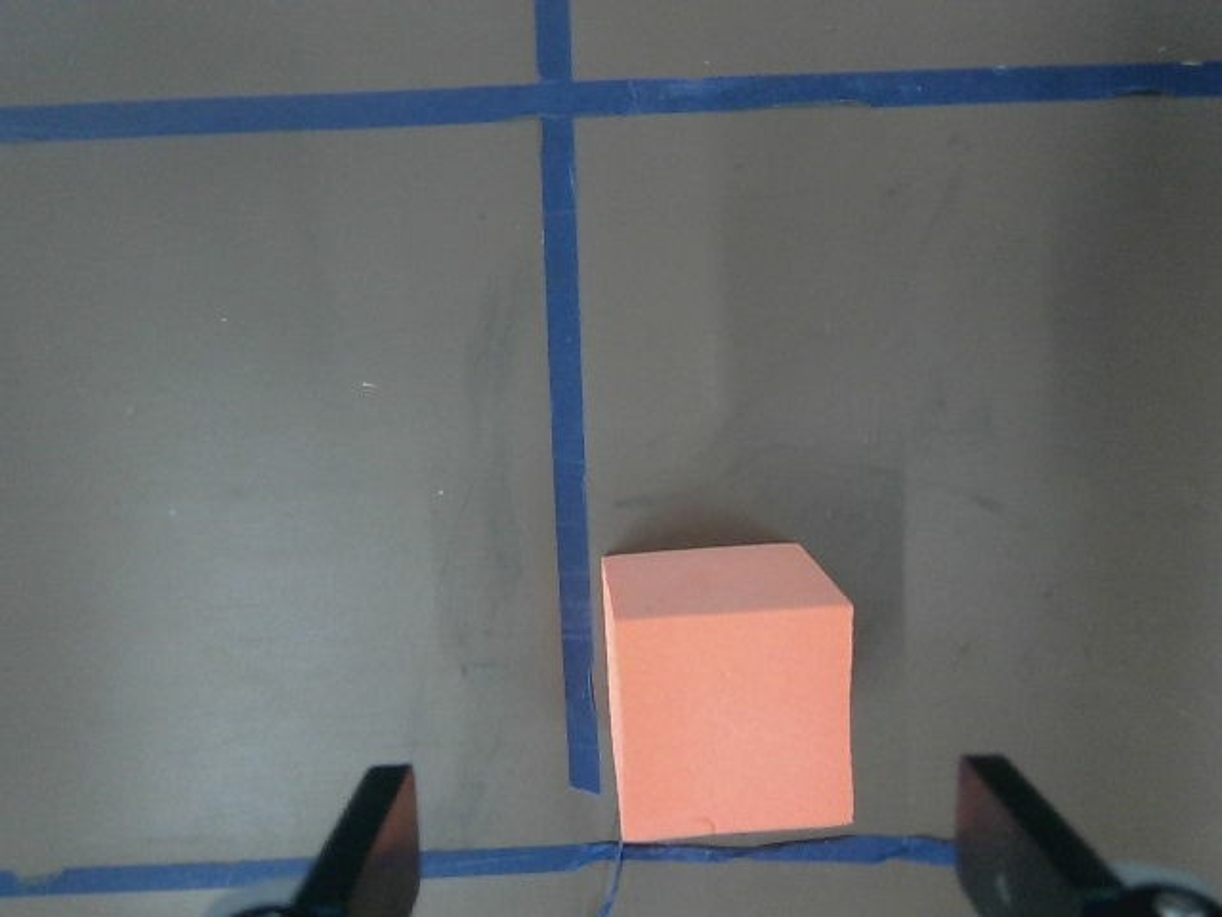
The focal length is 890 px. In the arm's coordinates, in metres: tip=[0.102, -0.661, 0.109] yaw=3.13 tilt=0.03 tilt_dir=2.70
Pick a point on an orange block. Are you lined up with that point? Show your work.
Orange block: pixel (728, 639)
Going straight down, the gripper lands at: (656, 661)
Error right in the image ≈ 0.018 m
Error up in the image ≈ 0.005 m
Image right, in the arm's axes = (cos(yaw), sin(yaw)) = (cos(3.13), sin(3.13)) = (-1.000, 0.012)
Image up, in the arm's axes = (-sin(yaw), cos(yaw)) = (-0.012, -1.000)
Move = error right × image right + error up × image up = 0.018 × (-1.000, 0.012) + 0.005 × (-0.012, -1.000) = (-0.018, -0.005) m
Goal = tip + move = (0.102, -0.661) + (-0.018, -0.005) = (0.084, -0.666) m
Distance to move = √((-0.018)² + (-0.005)²) = 0.019 m
Lined up (within 0.02 m)? 0.019 < 0.02, so yes
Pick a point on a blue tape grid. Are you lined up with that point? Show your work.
Blue tape grid: pixel (850, 851)
Going straight down, the gripper lands at: (656, 661)
Error right in the image ≈ 0.069 m
Error up in the image ≈ -0.090 m
Image right, in the arm's axes = (cos(yaw), sin(yaw)) = (cos(3.13), sin(3.13)) = (-1.000, 0.012)
Image up, in the arm's axes = (-sin(yaw), cos(yaw)) = (-0.012, -1.000)
Move = error right × image right + error up × image up = 0.069 × (-1.000, 0.012) + (-0.090) × (-0.012, -1.000) = (-0.068, 0.091) m
Goal = tip + move = (0.102, -0.661) + (-0.068, 0.091) = (0.034, -0.570) m
Distance to move = √((-0.068)² + 0.091²) = 0.114 m
Lined up (within 0.02 m)? 0.114 ≥ 0.02, so no
